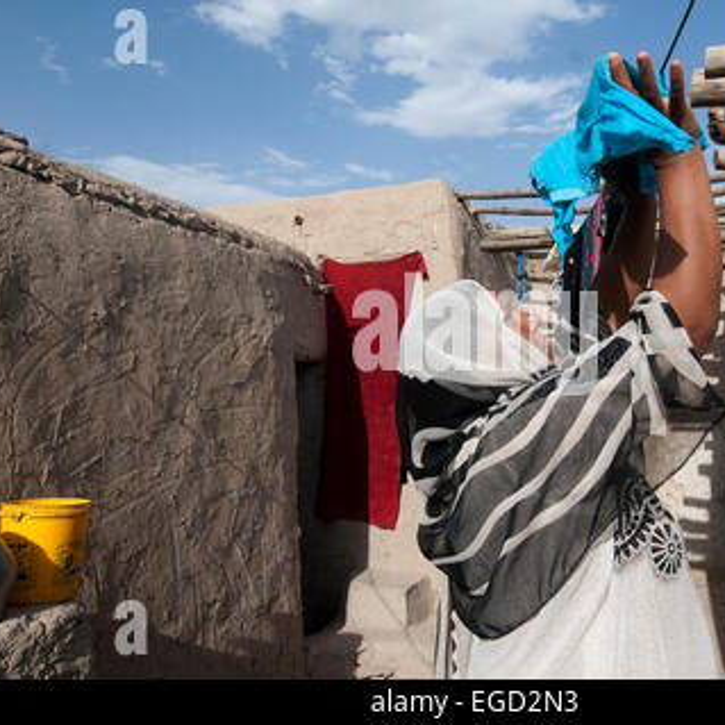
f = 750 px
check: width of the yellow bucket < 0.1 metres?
No.
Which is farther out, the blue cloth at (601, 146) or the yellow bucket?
As for the blue cloth at (601, 146) and the yellow bucket, the farther away is the yellow bucket.
